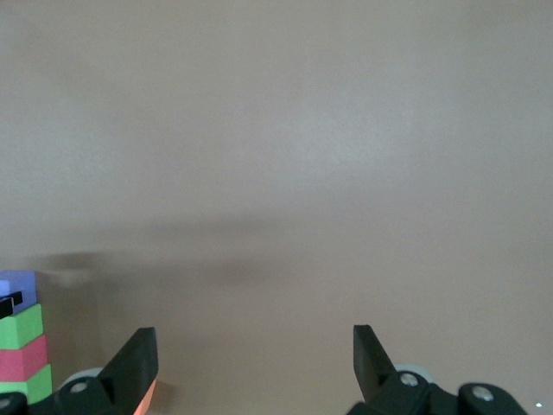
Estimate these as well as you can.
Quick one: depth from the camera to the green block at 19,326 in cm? 57.9 centimeters
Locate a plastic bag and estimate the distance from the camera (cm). not in frame
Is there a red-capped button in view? no
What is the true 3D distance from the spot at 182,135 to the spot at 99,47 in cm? 21.1 centimeters
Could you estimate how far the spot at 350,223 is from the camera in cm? 60.7 centimeters
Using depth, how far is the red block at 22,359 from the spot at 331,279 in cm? 56.4 centimeters
